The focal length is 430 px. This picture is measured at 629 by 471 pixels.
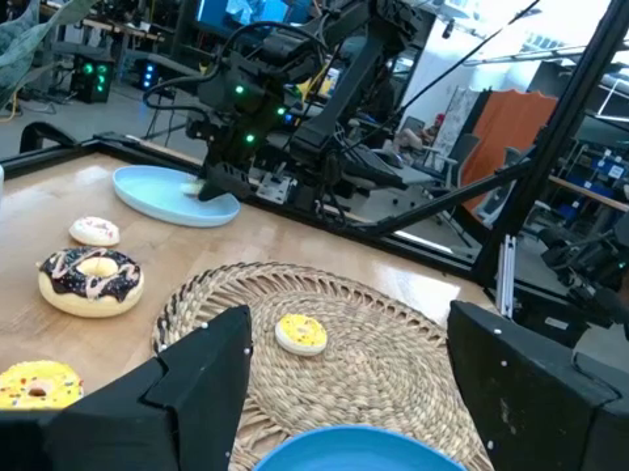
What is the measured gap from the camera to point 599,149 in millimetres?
4510

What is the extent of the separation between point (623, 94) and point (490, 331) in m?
5.763

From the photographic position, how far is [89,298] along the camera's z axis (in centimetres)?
33.4

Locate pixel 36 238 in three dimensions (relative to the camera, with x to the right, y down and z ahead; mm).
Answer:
(-282, 3, 421)

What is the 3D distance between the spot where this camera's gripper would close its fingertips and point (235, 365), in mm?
34

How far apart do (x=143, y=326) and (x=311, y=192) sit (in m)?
0.451

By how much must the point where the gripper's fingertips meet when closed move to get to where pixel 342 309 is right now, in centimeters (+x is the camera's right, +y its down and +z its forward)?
(2.5, 6.8, 39.6)

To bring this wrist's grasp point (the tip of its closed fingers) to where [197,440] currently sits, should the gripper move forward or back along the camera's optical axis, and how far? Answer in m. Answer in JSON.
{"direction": "back", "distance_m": 0.042}

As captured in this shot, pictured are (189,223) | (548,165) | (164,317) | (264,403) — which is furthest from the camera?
(548,165)

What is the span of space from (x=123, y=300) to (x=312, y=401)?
0.177m

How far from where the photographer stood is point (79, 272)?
0.345 metres

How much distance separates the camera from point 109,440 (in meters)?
0.044

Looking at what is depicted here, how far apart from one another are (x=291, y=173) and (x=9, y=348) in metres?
0.551

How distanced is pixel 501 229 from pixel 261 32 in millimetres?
519

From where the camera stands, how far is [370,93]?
0.728 metres

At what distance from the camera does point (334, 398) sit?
35.3 centimetres

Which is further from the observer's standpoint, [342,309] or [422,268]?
[422,268]

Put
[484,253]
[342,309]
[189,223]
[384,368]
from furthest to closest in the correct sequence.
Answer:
[484,253] > [189,223] > [342,309] > [384,368]

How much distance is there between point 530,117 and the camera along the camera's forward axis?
3364mm

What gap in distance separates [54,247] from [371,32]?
56.3 cm

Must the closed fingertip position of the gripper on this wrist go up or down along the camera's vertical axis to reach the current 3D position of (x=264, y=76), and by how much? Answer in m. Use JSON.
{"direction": "up", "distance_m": 0.231}

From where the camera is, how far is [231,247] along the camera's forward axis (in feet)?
1.856

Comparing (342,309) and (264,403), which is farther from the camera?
(342,309)

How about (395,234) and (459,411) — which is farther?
(395,234)

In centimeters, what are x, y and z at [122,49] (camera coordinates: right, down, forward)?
(-183.0, -177.8, 400.4)

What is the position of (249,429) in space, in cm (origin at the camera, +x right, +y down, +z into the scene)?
(-4.6, 13.9, 29.9)

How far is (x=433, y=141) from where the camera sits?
13.269 ft
